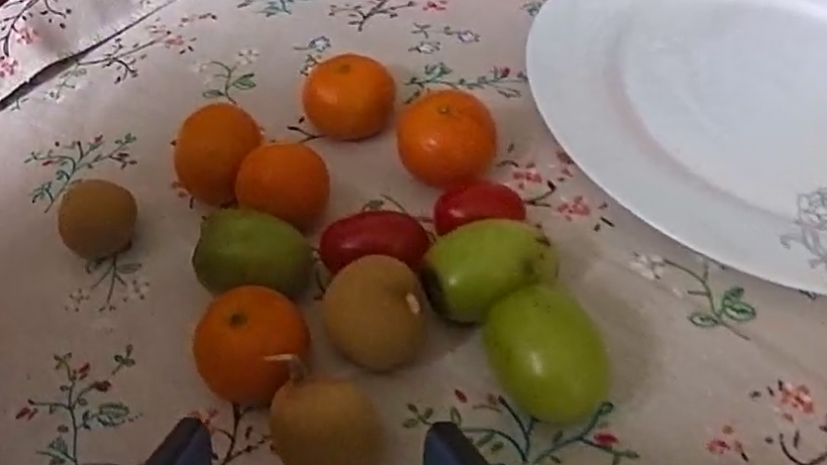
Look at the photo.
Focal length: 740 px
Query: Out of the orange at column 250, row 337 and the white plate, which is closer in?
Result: The orange
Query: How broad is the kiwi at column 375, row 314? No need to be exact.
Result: 1 inch
